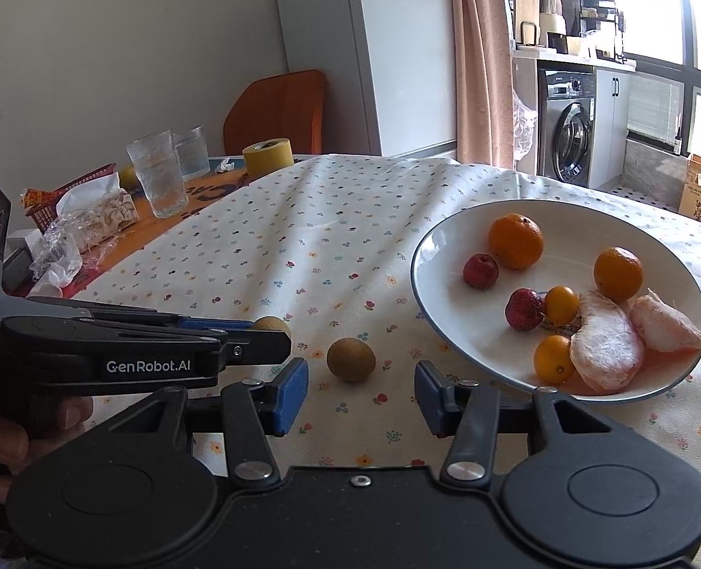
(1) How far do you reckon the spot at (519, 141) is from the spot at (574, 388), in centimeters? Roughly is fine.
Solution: 141 cm.
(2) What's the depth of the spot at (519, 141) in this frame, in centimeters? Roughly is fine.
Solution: 128 cm.
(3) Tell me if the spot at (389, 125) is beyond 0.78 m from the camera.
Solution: Yes.
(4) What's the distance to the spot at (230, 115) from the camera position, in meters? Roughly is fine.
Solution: 1.23 m.
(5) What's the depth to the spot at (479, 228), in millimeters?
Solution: 275 mm.
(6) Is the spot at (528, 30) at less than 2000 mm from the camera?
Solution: Yes.
